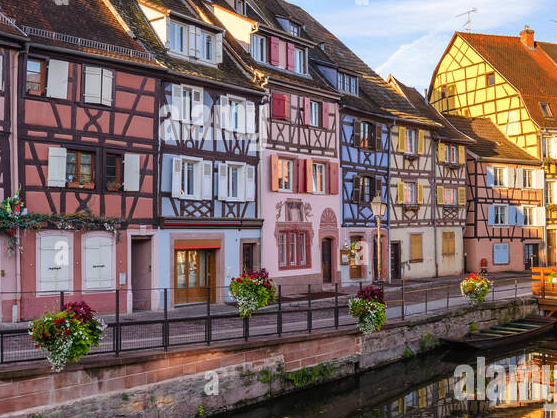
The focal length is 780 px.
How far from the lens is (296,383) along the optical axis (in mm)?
20499

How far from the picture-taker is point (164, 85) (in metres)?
24.8

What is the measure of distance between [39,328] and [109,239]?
901 cm

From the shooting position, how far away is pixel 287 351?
66.2 ft

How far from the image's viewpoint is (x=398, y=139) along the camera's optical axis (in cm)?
3930

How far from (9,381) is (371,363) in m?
12.8

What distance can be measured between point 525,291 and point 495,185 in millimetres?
12471

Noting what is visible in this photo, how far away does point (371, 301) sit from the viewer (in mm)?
22617

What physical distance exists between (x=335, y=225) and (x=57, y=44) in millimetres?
16639

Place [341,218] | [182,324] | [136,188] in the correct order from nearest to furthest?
[182,324] → [136,188] → [341,218]

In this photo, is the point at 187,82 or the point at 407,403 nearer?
the point at 407,403

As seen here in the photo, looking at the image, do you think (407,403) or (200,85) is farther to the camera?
(200,85)

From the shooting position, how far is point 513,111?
1888 inches

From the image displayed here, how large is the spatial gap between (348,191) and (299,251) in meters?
4.91

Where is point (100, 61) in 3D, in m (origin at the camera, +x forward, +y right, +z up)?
(22.41, -5.26, 4.36)

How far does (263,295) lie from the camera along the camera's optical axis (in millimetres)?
19194

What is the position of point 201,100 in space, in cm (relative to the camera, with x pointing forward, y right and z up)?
(2647, -267, 374)

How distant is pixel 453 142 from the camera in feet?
142

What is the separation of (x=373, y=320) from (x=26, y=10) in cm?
1323

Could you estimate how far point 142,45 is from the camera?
79.5ft

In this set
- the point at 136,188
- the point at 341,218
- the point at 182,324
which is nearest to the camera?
the point at 182,324

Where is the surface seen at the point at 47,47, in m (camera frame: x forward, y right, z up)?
(20.70, -6.34, 4.43)

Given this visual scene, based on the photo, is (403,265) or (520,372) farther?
(403,265)
